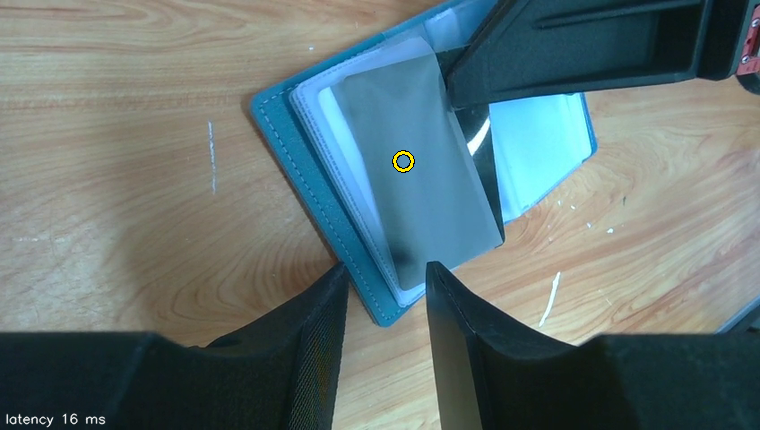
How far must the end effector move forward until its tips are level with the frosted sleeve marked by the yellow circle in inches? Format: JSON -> {"result_in": 1.1}
